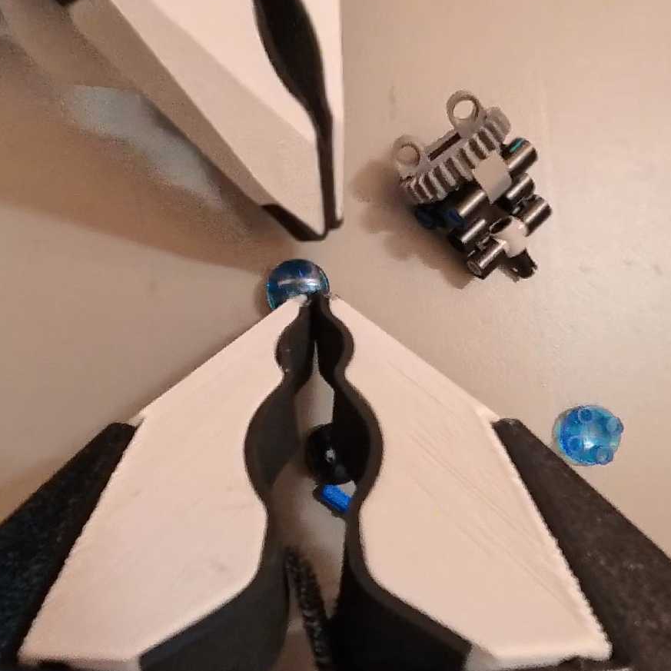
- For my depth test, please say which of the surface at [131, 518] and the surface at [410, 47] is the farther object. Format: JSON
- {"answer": "surface at [410, 47]"}
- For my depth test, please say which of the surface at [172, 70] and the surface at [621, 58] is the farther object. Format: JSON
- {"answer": "surface at [621, 58]"}
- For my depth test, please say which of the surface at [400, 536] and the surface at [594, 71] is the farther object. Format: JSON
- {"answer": "surface at [594, 71]"}
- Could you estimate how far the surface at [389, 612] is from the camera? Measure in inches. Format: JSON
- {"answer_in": 2.6}
